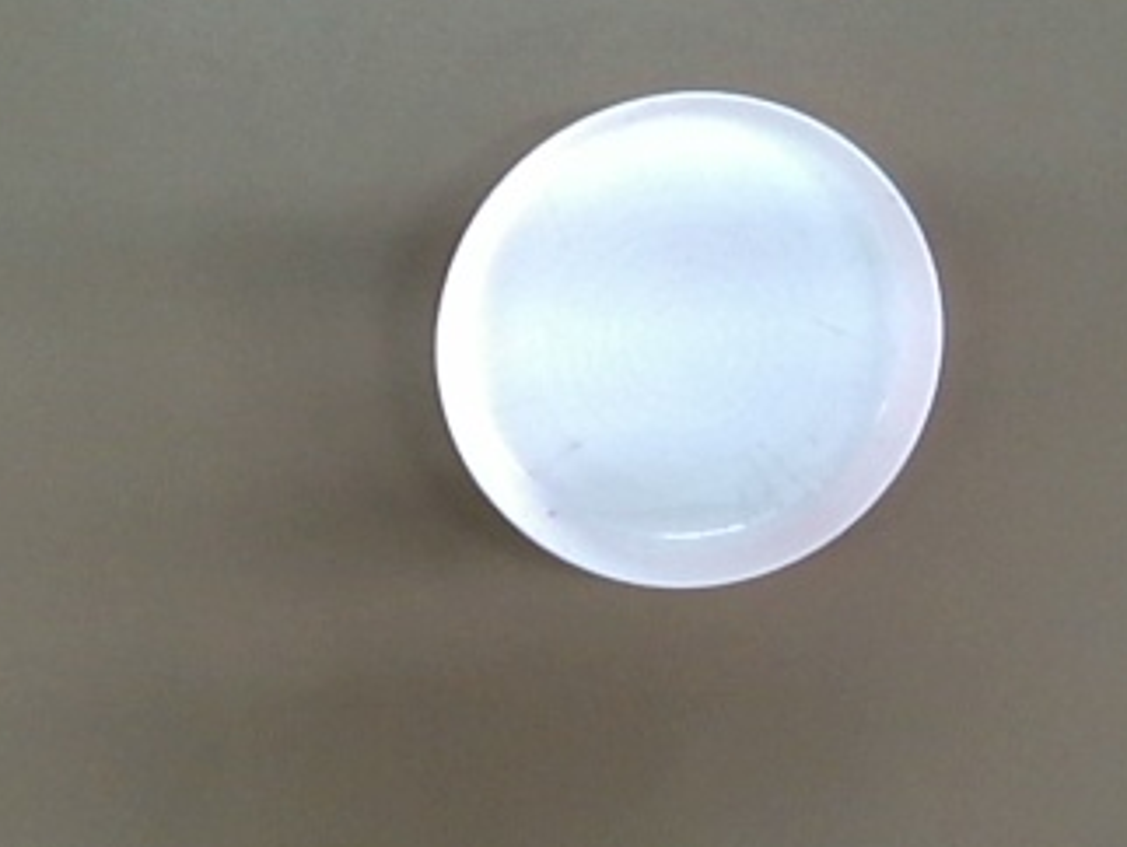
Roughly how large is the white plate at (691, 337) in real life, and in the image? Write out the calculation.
Actual span: about 18.7 cm
Opposite edges: (435, 341), (943, 341)
Apparent span = 943 - 435 = 508 px
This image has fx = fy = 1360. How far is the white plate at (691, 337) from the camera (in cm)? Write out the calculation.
Depth = focal length * actual span / apparent span = 1360 * 18.7 / 508 = 50.1 cm
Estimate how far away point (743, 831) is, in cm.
58.1
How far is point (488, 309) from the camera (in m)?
0.501
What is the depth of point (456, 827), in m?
0.573
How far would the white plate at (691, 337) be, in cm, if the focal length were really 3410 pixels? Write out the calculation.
Depth = focal length * actual span / apparent span = 3410 * 18.7 / 508 = 125.5 cm
